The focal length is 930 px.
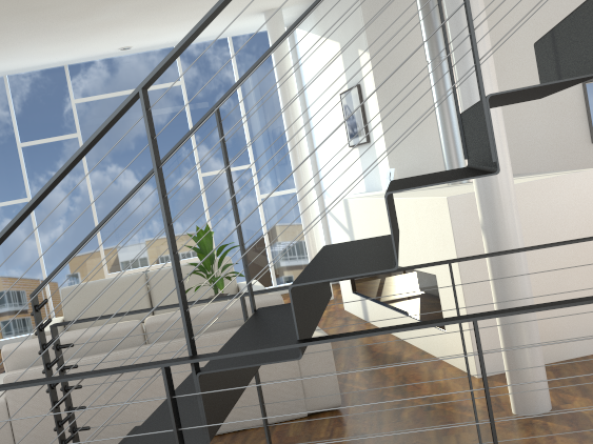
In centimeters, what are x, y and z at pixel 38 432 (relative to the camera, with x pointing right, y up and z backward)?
(-112, -91, -396)

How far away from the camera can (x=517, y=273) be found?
11.8 feet

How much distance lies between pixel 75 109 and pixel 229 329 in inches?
188

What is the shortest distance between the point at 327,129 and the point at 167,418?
224 inches

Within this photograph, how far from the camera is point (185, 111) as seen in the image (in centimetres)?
850

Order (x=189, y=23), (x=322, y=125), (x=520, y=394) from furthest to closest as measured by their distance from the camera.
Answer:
(x=322, y=125) → (x=189, y=23) → (x=520, y=394)

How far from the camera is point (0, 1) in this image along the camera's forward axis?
5.48m

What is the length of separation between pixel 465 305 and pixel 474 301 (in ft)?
0.15

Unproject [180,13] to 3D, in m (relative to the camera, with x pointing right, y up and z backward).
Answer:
(-0.87, 1.56, -6.95)

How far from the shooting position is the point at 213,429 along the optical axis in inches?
85.9

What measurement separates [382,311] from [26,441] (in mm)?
2601

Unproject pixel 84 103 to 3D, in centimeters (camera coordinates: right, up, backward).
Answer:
(-191, 107, -834)

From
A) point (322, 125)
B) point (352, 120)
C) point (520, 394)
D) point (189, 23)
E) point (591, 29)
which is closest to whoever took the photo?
point (591, 29)

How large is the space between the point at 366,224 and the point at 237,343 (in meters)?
3.52

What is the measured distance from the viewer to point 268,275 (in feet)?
28.4

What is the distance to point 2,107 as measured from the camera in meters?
8.22

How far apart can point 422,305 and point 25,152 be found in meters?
4.63

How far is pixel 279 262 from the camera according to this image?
8.68 m

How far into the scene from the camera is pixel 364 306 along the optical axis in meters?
6.34

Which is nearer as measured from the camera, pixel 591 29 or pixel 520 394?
pixel 591 29

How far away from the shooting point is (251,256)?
862 cm

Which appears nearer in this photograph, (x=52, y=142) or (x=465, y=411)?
(x=465, y=411)

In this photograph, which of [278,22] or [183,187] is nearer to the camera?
[278,22]
